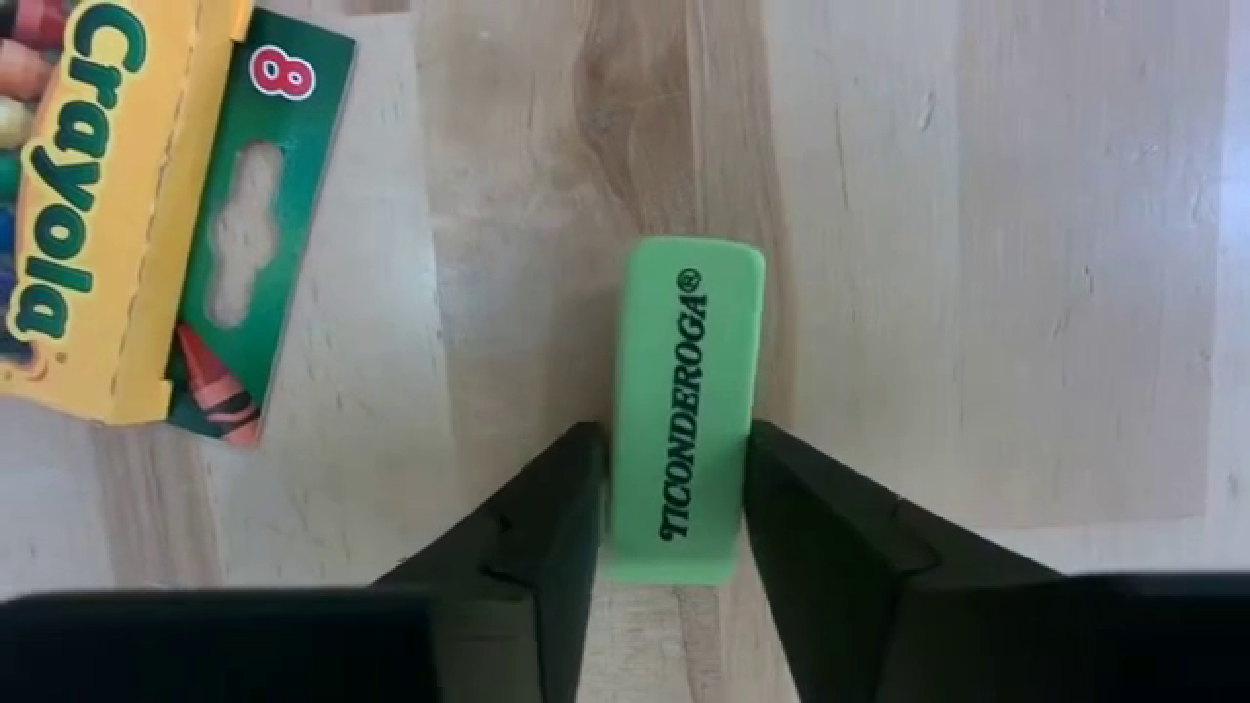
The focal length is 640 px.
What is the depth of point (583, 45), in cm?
10.2
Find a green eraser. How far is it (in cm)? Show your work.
Position in the image: (678, 413)
Endpoints: (666, 583), (697, 239)
Size in the image = sqrt((697 - 666)^2 + (583 - 239)^2) = 345 px
Real size: about 5.5 cm
Distance from the camera = focal length * real size / size in the image = 640 * 5.5 / 345 = 10.2 cm
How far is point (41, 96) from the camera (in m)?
0.09
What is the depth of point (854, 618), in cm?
7.3
